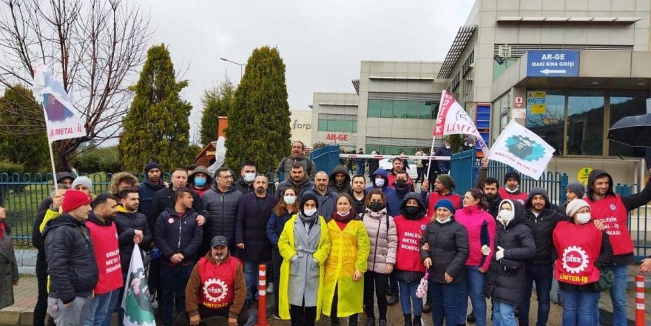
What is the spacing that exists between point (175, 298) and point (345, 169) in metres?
2.81

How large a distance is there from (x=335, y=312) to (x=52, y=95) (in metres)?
4.54

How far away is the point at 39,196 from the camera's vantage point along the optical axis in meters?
9.62

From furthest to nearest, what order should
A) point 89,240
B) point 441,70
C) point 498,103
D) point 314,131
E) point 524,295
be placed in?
point 314,131 → point 441,70 → point 498,103 → point 524,295 → point 89,240

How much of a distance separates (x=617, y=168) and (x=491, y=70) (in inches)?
431

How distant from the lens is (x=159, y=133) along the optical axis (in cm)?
1003

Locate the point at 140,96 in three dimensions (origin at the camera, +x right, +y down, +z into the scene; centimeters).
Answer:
(-415, -148, 988)

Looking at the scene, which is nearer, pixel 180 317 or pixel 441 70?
pixel 180 317

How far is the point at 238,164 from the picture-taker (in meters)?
12.6

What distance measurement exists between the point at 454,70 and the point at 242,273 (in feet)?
100

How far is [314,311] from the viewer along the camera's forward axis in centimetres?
525

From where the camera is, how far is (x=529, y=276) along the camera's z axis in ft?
17.0

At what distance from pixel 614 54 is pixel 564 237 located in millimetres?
10186

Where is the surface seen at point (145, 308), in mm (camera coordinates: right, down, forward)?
(-2019, 1629, 4938)

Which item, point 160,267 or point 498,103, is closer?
point 160,267

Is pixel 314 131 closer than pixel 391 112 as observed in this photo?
No

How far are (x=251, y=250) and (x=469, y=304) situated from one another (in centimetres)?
326

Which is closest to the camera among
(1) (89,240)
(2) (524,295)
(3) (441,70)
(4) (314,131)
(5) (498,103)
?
(1) (89,240)

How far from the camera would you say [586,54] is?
487 inches

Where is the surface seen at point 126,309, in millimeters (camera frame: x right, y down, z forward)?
(-2254, 1651, 4980)

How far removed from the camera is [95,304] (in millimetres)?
4488

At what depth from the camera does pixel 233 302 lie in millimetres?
5121

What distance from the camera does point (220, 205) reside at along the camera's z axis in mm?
5883
